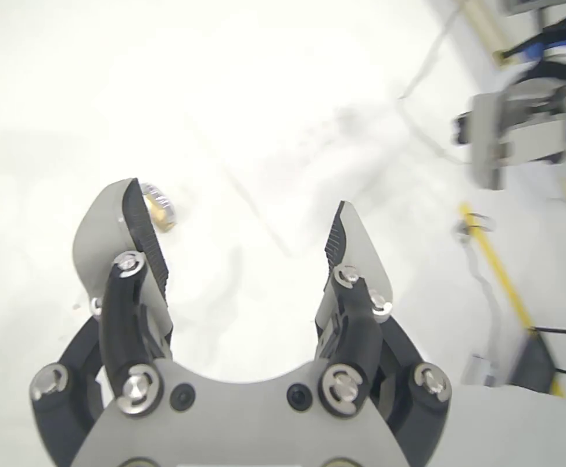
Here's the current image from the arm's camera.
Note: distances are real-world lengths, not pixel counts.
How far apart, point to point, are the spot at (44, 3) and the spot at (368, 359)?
Just about 37 cm.
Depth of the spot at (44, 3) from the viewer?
About 20 cm from the camera.
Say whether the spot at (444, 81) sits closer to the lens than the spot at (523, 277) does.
Yes.
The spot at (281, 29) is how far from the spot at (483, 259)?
Around 52 cm, point to point.
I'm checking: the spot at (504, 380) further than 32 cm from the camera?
Yes.
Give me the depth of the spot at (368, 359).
Close to 8 cm.
